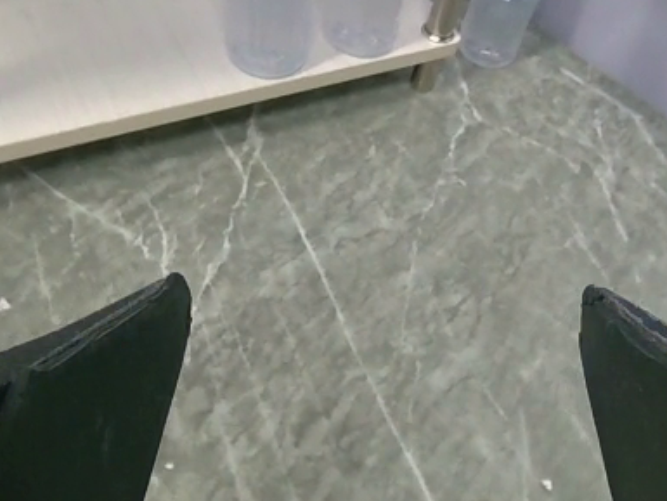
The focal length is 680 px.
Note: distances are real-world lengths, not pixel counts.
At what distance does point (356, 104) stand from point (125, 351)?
0.534 meters

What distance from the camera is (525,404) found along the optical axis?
482 millimetres

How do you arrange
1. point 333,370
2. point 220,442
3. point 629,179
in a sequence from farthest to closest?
1. point 629,179
2. point 333,370
3. point 220,442

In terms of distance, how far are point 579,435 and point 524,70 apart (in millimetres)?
395

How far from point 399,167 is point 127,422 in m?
0.490

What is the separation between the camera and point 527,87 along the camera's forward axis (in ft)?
2.238

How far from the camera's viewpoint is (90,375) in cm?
11.1

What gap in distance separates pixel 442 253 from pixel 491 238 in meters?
0.048

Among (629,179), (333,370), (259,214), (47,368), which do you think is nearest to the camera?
(47,368)

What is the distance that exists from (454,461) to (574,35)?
535 millimetres

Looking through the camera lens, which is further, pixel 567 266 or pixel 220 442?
pixel 567 266

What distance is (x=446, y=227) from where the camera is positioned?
22.16 inches

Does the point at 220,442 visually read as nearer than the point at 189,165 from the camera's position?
Yes

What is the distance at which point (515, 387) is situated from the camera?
0.489m

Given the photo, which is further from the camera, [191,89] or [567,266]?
[567,266]

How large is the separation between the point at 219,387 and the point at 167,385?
33.0 cm

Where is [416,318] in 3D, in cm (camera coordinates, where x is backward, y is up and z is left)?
(-51.2, -5.1, -6.3)

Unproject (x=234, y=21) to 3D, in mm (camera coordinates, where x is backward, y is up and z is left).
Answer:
(-513, 172, 73)

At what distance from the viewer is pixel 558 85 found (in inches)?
27.21

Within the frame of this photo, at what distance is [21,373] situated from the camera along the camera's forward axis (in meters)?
0.096

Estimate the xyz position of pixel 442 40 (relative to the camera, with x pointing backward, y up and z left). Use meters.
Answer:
(-0.601, 0.190, -0.099)

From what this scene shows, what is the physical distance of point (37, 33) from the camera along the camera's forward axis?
0.534 metres

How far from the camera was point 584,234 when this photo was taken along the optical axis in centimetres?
58.0
